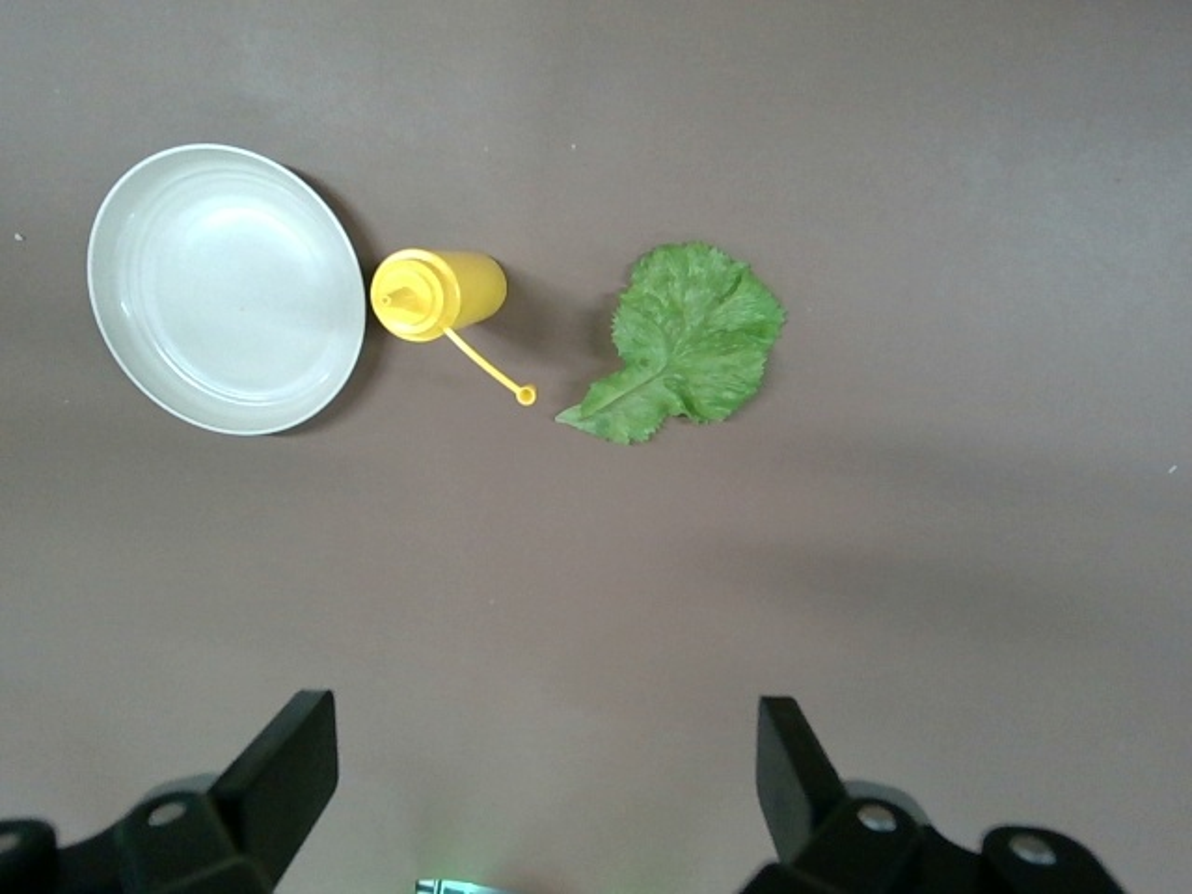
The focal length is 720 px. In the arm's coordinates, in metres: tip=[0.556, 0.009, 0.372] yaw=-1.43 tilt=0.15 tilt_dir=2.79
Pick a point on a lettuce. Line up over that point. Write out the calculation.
Lettuce: at (688, 345)
Going straight down, the gripper lands at: (616, 409)
Gap right in the image ≈ 0.050 m
Gap up in the image ≈ 0.045 m
Image right, in the arm's axes = (cos(yaw), sin(yaw)) = (cos(-1.43), sin(-1.43)) = (0.140, -0.990)
Image up, in the arm's axes = (-sin(yaw), cos(yaw)) = (0.990, 0.140)
Move = gap right * image right + gap up * image up = 0.050 * (0.140, -0.990) + 0.045 * (0.990, 0.140) = (0.052, -0.043) m
Goal = tip + move = (0.556, 0.009) + (0.052, -0.043) = (0.608, -0.034) m
Length of the move = sqrt(0.052^2 + (-0.043)^2) = 0.067 m
Lined up to begin with (within 0.02 m)? 0.067 >= 0.02, so no
